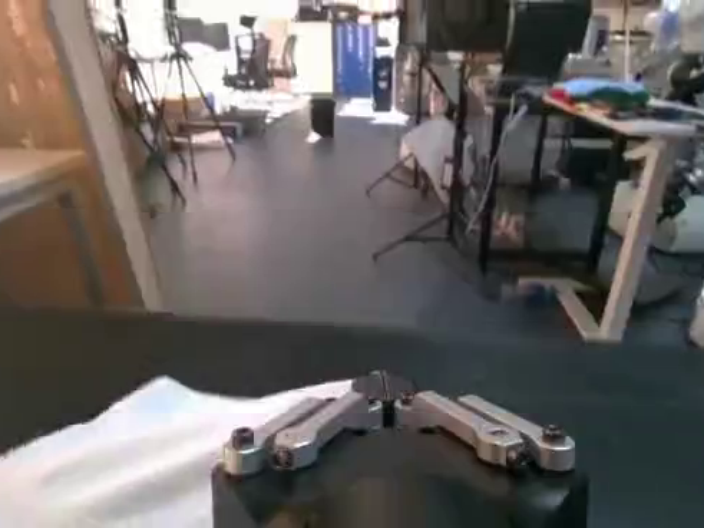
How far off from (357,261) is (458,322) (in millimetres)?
689

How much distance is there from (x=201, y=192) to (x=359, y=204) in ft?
3.78

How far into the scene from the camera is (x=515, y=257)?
2.25 metres

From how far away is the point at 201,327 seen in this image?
399 millimetres

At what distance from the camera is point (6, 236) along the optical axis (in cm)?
107.4

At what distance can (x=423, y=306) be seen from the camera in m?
1.94

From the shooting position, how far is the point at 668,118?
1191 mm

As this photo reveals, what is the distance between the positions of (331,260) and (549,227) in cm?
127.3

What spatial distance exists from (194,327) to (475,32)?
1.76 meters

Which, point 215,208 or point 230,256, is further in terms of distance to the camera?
point 215,208

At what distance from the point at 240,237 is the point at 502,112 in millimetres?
1538

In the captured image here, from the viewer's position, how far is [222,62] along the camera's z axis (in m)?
5.74

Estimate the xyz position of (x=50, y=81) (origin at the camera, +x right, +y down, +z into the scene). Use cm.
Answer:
(-73.1, -44.3, 116.6)

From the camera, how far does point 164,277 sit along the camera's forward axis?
226.2 cm

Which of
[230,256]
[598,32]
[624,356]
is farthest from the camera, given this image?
[598,32]

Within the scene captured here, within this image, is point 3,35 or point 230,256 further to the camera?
point 230,256

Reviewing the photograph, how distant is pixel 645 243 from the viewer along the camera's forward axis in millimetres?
1358

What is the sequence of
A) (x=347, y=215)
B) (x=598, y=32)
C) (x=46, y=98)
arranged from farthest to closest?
(x=598, y=32), (x=347, y=215), (x=46, y=98)

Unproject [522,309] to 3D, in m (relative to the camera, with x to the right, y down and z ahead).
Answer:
(0.680, 0.180, 1.872)

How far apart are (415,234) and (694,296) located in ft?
4.04

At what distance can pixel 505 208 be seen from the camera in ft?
9.56

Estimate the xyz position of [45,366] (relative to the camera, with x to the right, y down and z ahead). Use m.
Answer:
(-0.232, 0.077, 0.359)
